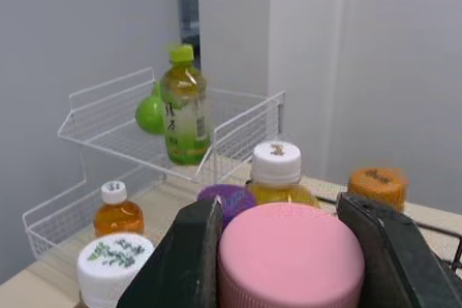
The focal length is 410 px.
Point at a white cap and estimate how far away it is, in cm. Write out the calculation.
Position in the image: (112, 259)
Edges: (84, 302), (128, 234)
Size in pixels = √((128 − 84)² + (302 − 234)²) = 81 px
Real size ≈ 3.2 cm
Distance from the camera = focal length × real size ÷ size in pixels = 410 × 3.2 ÷ 81 = 16.2 cm
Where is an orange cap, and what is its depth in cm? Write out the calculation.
Position in the image: (392, 178)
Edges: (352, 172), (405, 192)
Size in pixels = √((405 − 352)² + (192 − 172)²) = 57 px
Real size ≈ 3.1 cm
Distance from the camera = focal length × real size ÷ size in pixels = 410 × 3.1 ÷ 57 = 22.3 cm
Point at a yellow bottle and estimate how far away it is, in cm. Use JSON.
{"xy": [277, 159], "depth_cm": 25.7}
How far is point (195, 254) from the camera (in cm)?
6.9
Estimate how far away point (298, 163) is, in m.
0.262
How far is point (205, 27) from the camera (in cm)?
99.9
